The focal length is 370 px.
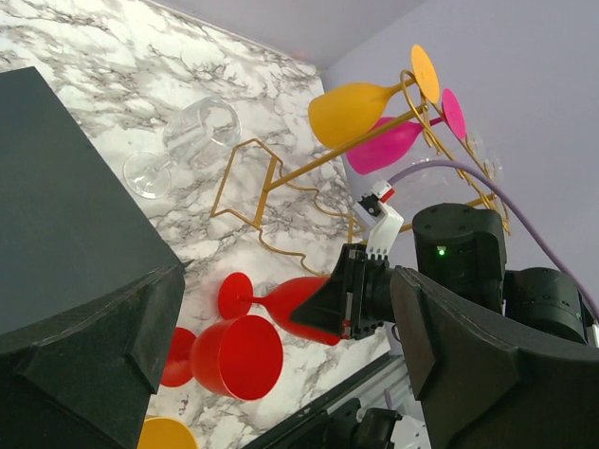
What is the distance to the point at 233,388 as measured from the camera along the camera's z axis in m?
0.380

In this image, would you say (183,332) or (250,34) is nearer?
(183,332)

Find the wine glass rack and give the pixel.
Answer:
(318, 161)

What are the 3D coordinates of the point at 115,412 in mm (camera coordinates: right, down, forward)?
(-50, 51, 99)

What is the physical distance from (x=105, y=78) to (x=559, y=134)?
0.744 meters

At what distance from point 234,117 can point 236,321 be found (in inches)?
8.92

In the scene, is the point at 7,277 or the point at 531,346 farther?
the point at 7,277

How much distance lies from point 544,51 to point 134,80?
0.700m

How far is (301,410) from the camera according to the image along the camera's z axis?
0.622m

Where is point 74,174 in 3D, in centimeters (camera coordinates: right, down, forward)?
(-25.1, -5.6, 41.4)

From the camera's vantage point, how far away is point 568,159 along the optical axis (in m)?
0.641

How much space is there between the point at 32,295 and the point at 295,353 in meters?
0.412

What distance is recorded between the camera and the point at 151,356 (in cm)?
12.2

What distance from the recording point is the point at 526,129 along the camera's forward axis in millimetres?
683

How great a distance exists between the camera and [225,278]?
57.7 cm

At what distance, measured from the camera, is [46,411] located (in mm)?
73

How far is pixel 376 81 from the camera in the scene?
88.5 centimetres

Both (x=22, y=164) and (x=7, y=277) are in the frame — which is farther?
(x=22, y=164)
